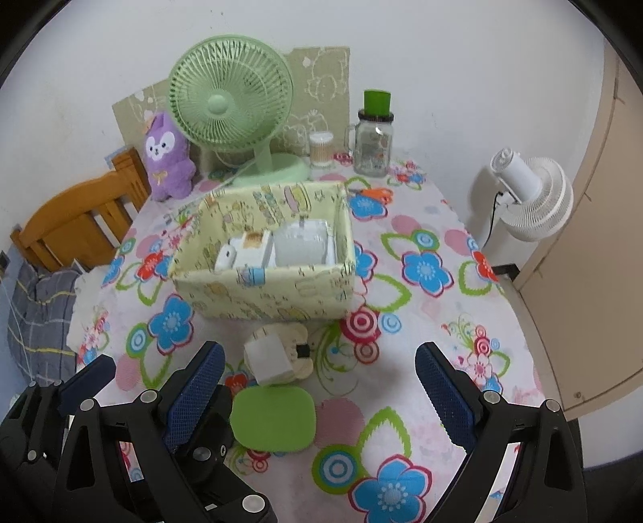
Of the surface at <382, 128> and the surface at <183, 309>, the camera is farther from the surface at <382, 128>.
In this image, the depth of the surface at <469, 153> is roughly 0.599 meters.
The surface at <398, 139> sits 0.571 meters from the camera.
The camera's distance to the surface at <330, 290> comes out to 0.245 meters.
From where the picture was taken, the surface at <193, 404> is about 0.075 meters away.
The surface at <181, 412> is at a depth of 0.067 meters.
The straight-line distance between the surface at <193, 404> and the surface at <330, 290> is 0.183 meters.
